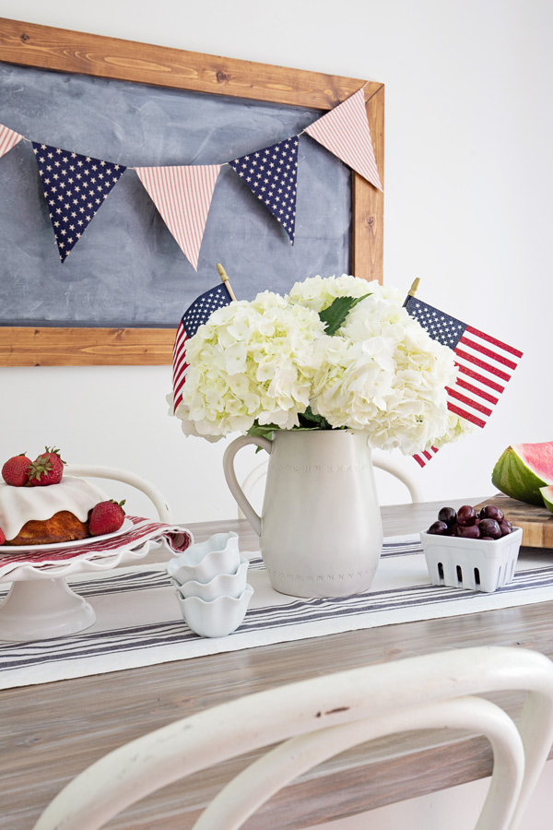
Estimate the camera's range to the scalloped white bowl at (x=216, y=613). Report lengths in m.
About 1.436 meters.
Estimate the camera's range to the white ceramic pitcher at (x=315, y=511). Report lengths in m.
About 1.575 meters.
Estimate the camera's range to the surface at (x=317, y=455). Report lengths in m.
About 1.584 meters.
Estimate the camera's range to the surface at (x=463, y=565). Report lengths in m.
About 1.644 meters.
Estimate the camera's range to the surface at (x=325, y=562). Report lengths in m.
About 1.585 meters.
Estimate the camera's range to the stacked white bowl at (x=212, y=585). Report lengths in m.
About 1.428 meters.
